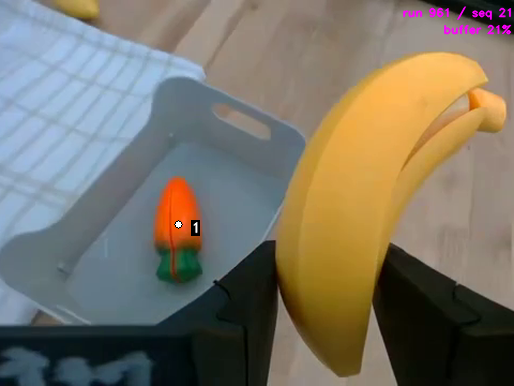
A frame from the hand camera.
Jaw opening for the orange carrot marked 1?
0.035 m.
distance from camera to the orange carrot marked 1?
0.269 m.
